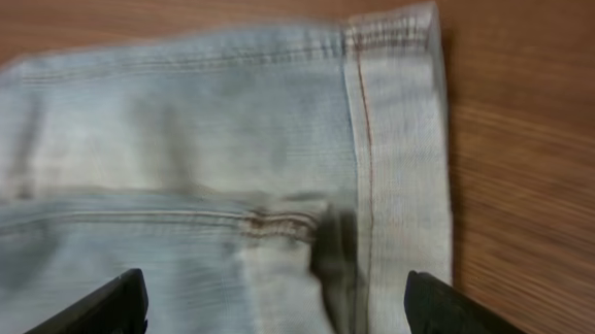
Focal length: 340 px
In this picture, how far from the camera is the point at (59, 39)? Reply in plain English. From the lens, the point at (59, 39) is about 25.0cm away.
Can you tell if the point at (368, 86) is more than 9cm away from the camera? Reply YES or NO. YES.
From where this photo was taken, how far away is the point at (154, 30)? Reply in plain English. The distance from the camera to the point at (154, 30) is 20.9cm.
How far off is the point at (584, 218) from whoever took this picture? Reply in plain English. The point at (584, 218) has a depth from the camera of 11.3cm.
